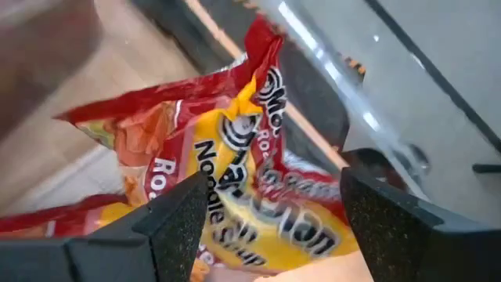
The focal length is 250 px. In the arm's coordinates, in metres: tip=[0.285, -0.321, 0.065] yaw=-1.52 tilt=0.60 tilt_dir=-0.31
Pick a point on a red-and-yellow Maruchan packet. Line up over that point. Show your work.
Red-and-yellow Maruchan packet: at (236, 157)
Going straight down, the gripper lands at: (269, 183)
Error right in the image ≈ -0.016 m
Error up in the image ≈ 0.012 m
Image right, in the arm's axes = (cos(yaw), sin(yaw)) = (cos(-1.52), sin(-1.52)) = (0.051, -0.999)
Image up, in the arm's axes = (-sin(yaw), cos(yaw)) = (0.999, 0.051)
Move = error right × image right + error up × image up = -0.016 × (0.051, -0.999) + 0.012 × (0.999, 0.051) = (0.011, 0.017) m
Target = tip + move = (0.285, -0.321) + (0.011, 0.017) = (0.296, -0.304) m
Length of the move = √(0.011² + 0.017²) = 0.02025 m
Lined up to begin with (within 0.02 m)? 0.02025 ≥ 0.02, so no
